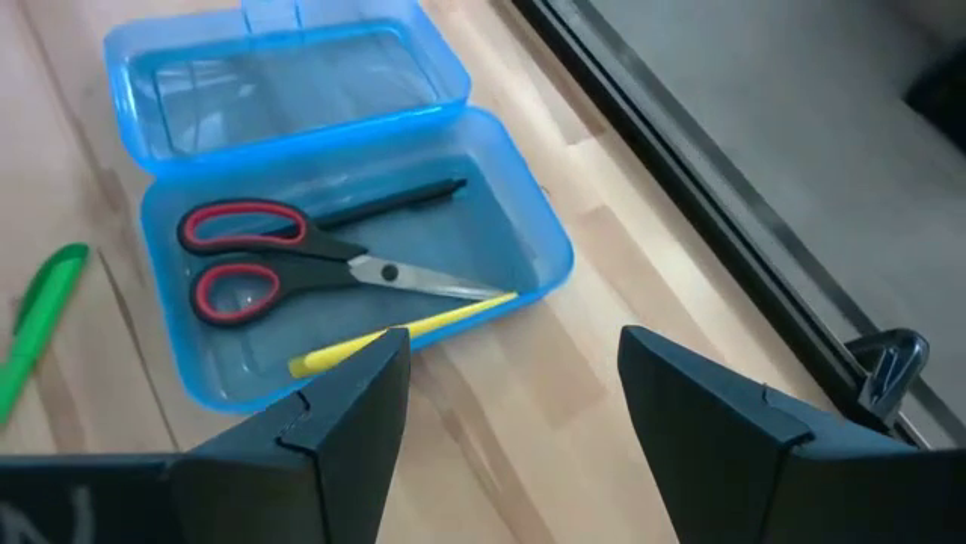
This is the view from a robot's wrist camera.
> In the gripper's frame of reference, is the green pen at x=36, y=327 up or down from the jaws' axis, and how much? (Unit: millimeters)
Go 57 millimeters down.
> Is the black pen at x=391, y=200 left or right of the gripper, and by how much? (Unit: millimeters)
68 millimeters left, more or less.
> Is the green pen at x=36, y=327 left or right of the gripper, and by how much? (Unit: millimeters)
234 millimeters left, more or less.
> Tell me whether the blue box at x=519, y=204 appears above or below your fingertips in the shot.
In the shot, the blue box at x=519, y=204 is above the fingertips.
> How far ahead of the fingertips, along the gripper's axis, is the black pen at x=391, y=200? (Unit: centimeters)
21.6 centimeters forward.
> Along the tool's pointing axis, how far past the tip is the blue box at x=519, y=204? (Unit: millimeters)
Close to 228 millimeters.
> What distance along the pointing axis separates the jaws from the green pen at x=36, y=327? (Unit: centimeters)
Approximately 12.3 centimeters.
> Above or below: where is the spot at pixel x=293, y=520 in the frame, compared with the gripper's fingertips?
In the frame, the spot at pixel x=293, y=520 is below the gripper's fingertips.
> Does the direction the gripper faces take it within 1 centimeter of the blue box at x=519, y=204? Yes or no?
No.
